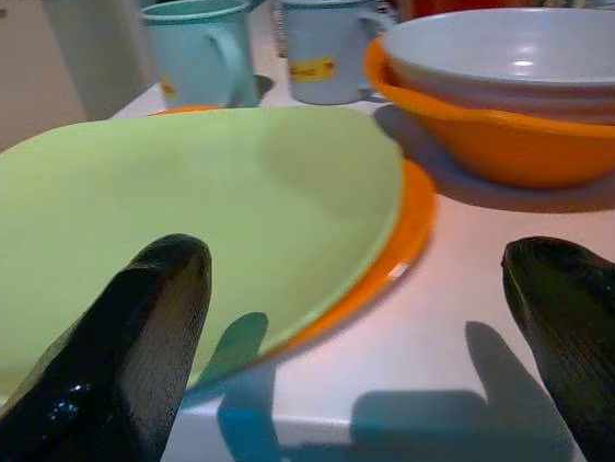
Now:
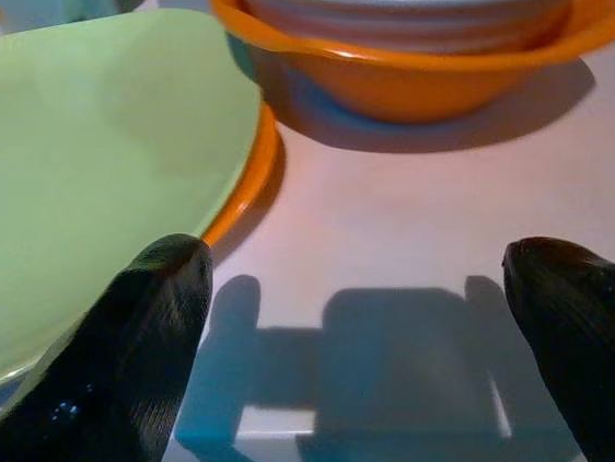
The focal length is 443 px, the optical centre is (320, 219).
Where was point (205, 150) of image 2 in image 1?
[371, 198]
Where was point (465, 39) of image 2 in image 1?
[609, 114]
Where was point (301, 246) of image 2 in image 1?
[458, 280]
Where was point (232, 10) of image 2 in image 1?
[396, 90]
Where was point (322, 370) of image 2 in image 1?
[498, 378]
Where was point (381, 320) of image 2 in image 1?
hidden
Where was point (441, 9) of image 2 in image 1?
[594, 89]
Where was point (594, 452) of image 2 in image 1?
on the gripper
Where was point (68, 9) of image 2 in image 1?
[230, 90]
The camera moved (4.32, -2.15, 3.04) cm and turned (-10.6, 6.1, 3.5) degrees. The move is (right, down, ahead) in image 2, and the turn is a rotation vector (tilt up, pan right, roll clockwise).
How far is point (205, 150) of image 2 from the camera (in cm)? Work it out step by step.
In image 1: (371, 198)
Lens distortion: small
With the camera's turn undone = (371, 198) rotated by (10.6, -6.1, -3.5) degrees = (320, 113)
Shift in x = 320 - 205 = 115 px
Pixels from centre = 320 - 320 = 0 px
Depth = (focal length · move right - pixels from centre · move ahead) / shift = (443 · 4.32 - 0 · 3.04) / 115 = (1913.76 - 0) / 115 = 1913.76 / 115 = 16.6 cm
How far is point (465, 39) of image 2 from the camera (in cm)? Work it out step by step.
In image 1: (609, 114)
Lens distortion: small
With the camera's turn undone = (609, 114) rotated by (10.6, -6.1, -3.5) degrees = (553, 15)
Shift in x = 553 - 465 = 88 px
Pixels from centre = 553 - 320 = 233 px
Depth = (focal length · move right - pixels from centre · move ahead) / shift = (443 · 4.32 - 233 · 3.04) / 88 = (1913.76 - 708.32) / 88 = 1205.44 / 88 = 13.7 cm
